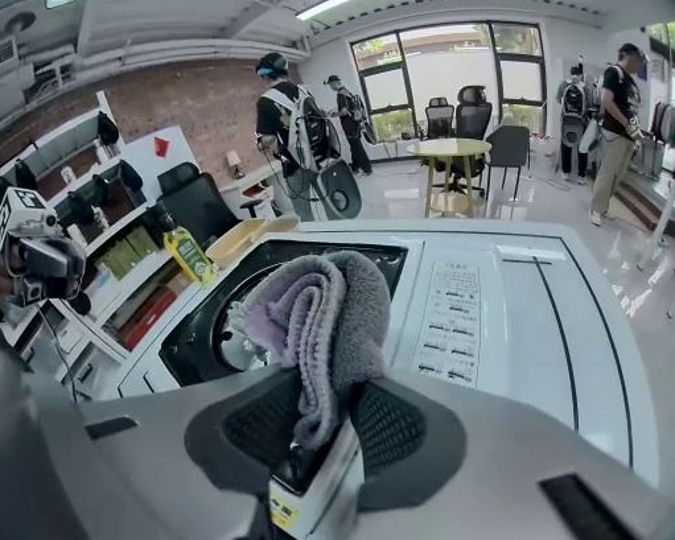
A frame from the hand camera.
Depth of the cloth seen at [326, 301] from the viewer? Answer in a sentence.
The picture puts the cloth seen at [326, 301] at a depth of 0.09 m.
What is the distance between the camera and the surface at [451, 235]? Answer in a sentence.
The surface at [451, 235] sits 0.34 m from the camera.
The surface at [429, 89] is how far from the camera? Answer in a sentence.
The depth at the surface at [429, 89] is 2.90 m.
